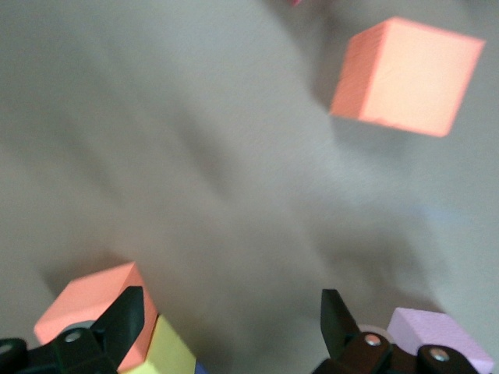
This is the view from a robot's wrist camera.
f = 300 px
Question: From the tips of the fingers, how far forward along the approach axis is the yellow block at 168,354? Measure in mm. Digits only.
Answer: 102

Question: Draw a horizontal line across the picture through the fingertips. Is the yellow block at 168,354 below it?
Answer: yes

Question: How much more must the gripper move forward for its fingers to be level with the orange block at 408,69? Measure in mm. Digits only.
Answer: 32

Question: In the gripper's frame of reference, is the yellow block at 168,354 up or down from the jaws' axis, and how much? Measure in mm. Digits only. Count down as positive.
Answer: 98

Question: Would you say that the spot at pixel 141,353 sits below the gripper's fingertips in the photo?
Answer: yes

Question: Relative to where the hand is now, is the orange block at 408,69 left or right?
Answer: right

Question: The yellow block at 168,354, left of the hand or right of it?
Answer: left

